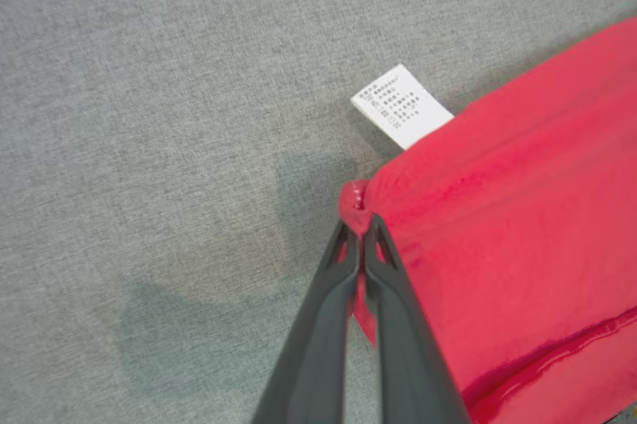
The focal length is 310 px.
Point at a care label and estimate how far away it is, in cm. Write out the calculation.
Location: (402, 105)
Edges: (374, 81), (427, 134)
Size in the image = √((427 − 374)² + (134 − 81)²) = 75 px
Physical size ≈ 3.1 cm
Depth = focal length × physical size / size in the image = 310 × 3.1 / 75 = 12.8 cm
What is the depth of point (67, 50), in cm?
12.6
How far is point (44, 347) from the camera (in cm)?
12.8
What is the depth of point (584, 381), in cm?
19.1
